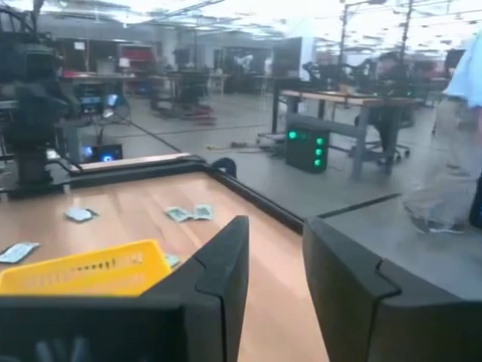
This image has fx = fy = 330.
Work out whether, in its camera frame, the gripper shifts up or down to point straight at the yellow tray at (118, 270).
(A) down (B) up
(A) down

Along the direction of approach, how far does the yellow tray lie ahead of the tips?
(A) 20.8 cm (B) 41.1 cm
(A) 20.8 cm

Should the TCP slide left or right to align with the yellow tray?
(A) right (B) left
(B) left

